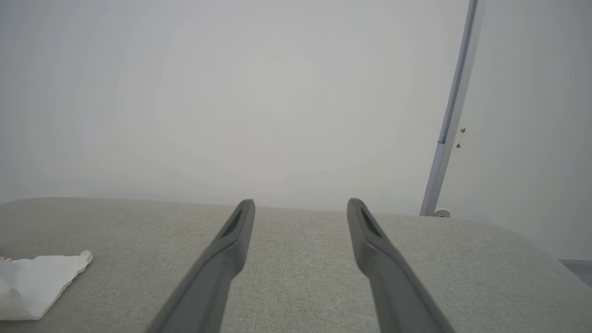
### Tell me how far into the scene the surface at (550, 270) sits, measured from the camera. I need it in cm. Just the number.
29

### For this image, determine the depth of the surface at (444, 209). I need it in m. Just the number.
0.64

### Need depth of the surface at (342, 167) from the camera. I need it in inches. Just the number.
22

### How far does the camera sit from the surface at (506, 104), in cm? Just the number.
52

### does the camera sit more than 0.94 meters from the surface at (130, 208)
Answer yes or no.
No

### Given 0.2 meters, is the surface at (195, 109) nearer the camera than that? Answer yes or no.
No

